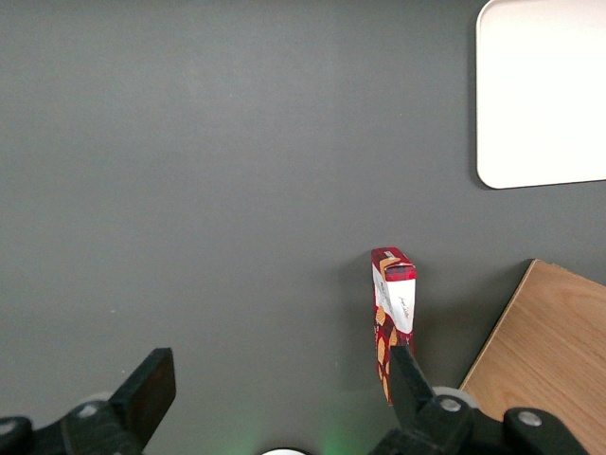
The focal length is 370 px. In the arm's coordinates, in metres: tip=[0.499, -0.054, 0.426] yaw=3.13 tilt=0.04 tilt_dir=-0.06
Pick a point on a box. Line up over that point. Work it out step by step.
Box: at (394, 272)
Where the gripper would land: (306, 221)
Offset right in the image ≈ 0.120 m
Offset up in the image ≈ -0.056 m
Image right, in the arm's axes = (cos(yaw), sin(yaw)) = (cos(3.13), sin(3.13)) = (-1.000, 0.012)
Image up, in the arm's axes = (-sin(yaw), cos(yaw)) = (-0.012, -1.000)
Move = offset right × image right + offset up × image up = 0.120 × (-1.000, 0.012) + (-0.056) × (-0.012, -1.000) = (-0.119, 0.057) m
Goal = tip + move = (0.499, -0.054) + (-0.119, 0.057) = (0.380, 0.003) m
Length of the move = √((-0.119)² + 0.057²) = 0.132 m
Lined up before the move (within 0.02 m)? 0.132 ≥ 0.02, so no
